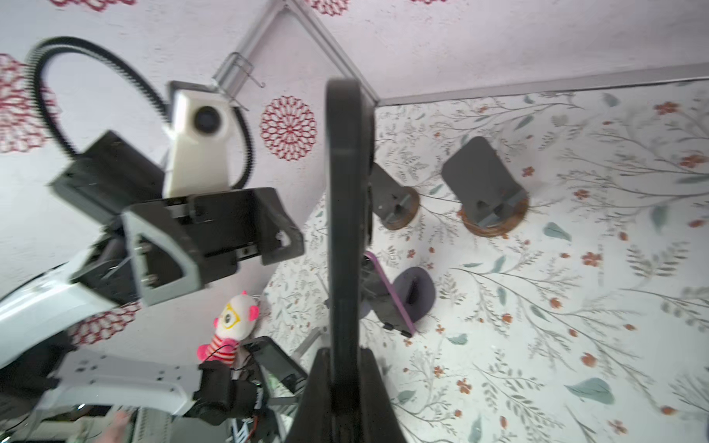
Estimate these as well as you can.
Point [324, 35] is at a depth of 70 cm.
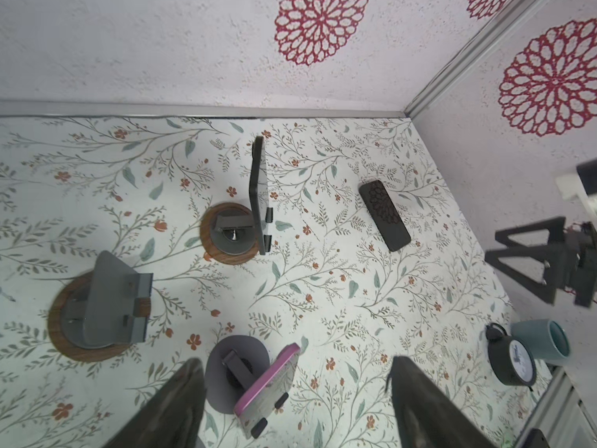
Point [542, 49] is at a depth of 57 cm.
